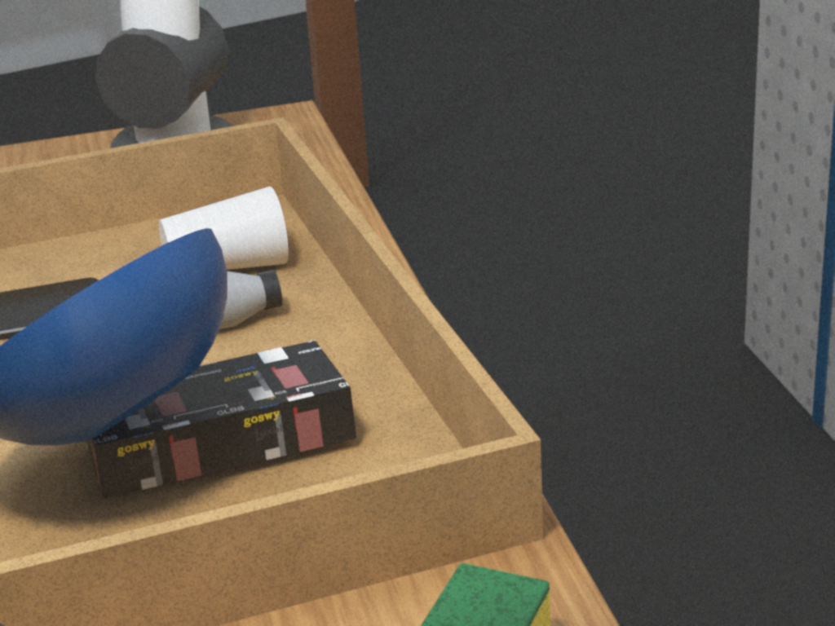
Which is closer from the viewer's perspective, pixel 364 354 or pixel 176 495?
pixel 176 495

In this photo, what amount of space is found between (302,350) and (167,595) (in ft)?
0.876

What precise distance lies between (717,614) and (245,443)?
1208mm

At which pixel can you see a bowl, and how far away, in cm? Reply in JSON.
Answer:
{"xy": [114, 345], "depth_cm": 93.7}

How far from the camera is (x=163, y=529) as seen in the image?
2.982ft

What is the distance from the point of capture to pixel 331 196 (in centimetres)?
131.0

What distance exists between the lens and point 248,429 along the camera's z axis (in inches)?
42.05

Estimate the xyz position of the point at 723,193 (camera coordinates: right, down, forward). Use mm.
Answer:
(635, -248, 3289)

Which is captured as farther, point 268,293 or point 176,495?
point 268,293

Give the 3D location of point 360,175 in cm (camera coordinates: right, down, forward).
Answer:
(-12.2, -29.5, 340.1)

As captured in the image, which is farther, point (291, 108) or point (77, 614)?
point (291, 108)

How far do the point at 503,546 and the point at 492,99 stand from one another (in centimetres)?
293.0

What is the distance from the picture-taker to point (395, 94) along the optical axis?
12.843 ft

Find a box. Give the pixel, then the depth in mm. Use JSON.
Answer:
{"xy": [227, 420], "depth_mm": 1061}

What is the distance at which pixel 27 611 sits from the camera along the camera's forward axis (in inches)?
35.35

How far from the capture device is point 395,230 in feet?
10.585

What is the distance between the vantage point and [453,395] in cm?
108.9

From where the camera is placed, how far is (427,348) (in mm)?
1127

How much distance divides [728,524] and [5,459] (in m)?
1.401
